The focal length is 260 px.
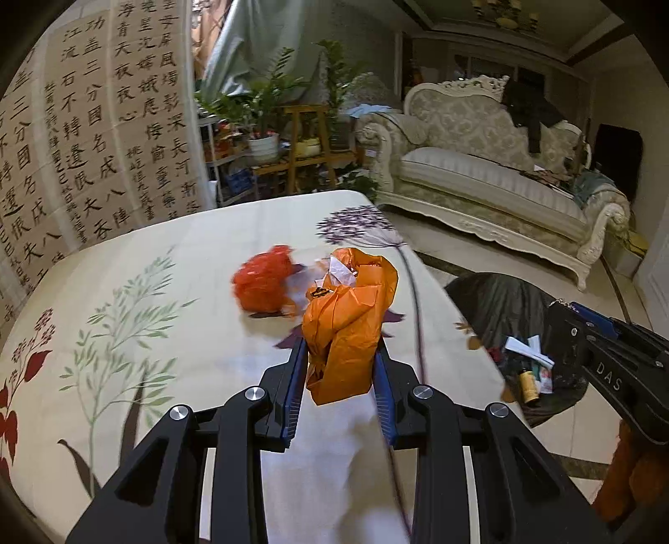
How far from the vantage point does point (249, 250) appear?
316 millimetres

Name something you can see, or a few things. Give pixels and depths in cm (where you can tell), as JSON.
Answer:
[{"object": "calligraphy screen", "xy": [84, 126]}, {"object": "floral tablecloth", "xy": [126, 293], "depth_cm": 25.3}, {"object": "crumpled orange plastic bag", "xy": [349, 318], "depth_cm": 10.8}, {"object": "red plastic bag", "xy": [264, 280], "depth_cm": 21.3}, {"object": "bin", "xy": [498, 306], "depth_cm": 38.7}]

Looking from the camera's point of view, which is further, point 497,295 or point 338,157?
point 338,157

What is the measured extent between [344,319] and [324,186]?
1365 mm

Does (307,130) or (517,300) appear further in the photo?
(307,130)

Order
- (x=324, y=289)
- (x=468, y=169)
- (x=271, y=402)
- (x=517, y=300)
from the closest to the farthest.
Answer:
(x=271, y=402) → (x=324, y=289) → (x=517, y=300) → (x=468, y=169)

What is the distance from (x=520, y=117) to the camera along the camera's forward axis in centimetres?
124.9

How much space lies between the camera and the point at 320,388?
0.370ft

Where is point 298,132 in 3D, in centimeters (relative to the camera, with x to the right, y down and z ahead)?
(-20.0, -75.5, 113.8)

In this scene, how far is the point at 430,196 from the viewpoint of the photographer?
1452 millimetres

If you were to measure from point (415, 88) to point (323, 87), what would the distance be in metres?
0.914

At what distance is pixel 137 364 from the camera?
17.9 centimetres

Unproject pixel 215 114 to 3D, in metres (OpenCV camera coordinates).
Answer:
(-0.500, -0.681, 0.796)

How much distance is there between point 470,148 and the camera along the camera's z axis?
1.588 metres

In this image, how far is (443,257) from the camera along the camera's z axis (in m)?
1.369

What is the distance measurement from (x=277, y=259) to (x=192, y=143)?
96.1 cm

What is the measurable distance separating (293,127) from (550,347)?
1.222m

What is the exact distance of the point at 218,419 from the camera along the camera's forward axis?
2.65 inches
